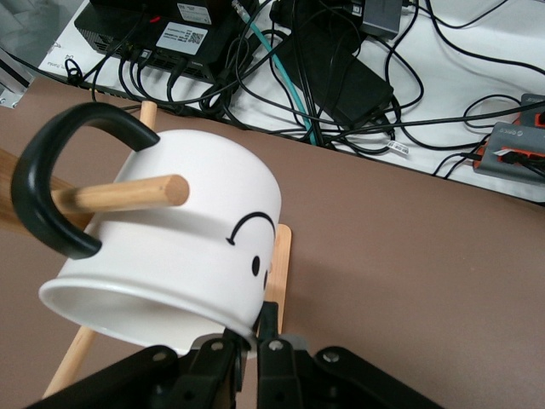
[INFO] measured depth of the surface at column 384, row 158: 47.2 cm.
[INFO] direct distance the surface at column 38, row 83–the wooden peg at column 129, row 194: 61.7 cm.
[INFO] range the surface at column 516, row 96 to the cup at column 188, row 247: 55.8 cm.
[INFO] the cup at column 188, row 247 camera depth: 11.9 cm.
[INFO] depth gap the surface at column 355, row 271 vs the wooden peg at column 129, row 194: 30.8 cm.
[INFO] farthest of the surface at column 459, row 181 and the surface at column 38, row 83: The surface at column 38, row 83.
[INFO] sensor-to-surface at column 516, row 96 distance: 48.1 cm.
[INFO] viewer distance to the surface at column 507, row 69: 49.8 cm.
